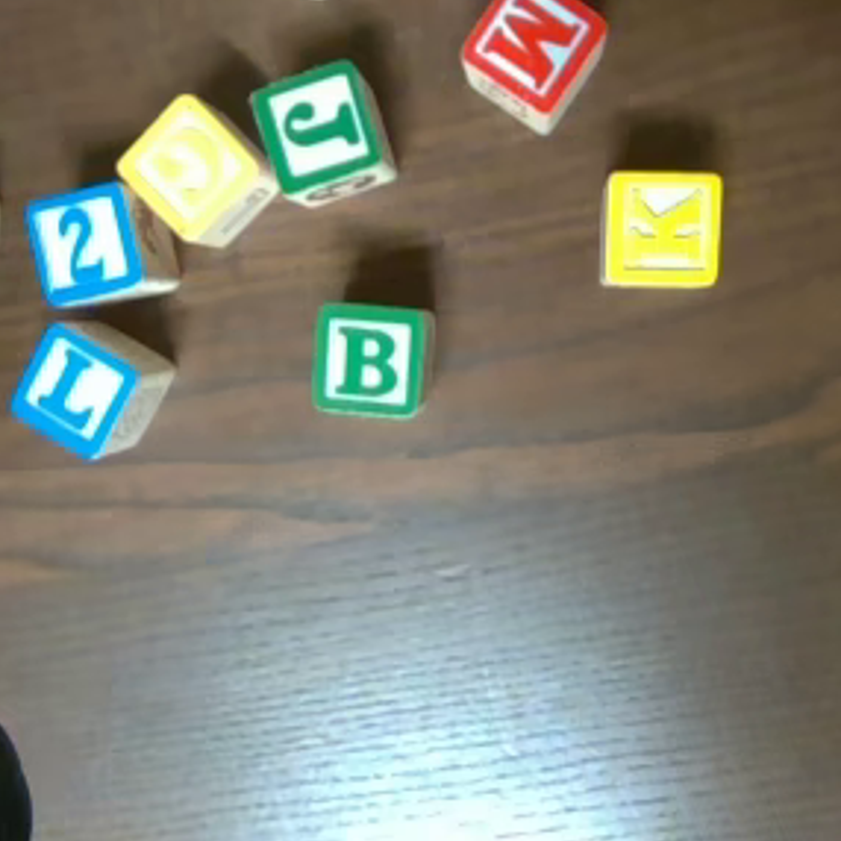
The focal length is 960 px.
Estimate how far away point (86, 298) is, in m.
0.272
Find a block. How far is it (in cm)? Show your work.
Position in the image: (536, 42)
Edges: (483, 16), (584, 83)
Size in pixels = sqrt((584 - 483)**2 + (83 - 16)**2) = 121 px
True size ~ 3.2 cm
Depth = focal length * true size / size in pixels = 960 * 3.2 / 121 = 25.4 cm
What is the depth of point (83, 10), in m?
0.292
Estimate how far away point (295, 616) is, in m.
0.311
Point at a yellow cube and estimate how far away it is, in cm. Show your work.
Position in the image: (660, 204)
Edges: (604, 229), (718, 229)
Size in pixels = 718 - 604 = 114 px
True size ~ 3.1 cm
Depth = focal length * true size / size in pixels = 960 * 3.1 / 114 = 26.1 cm
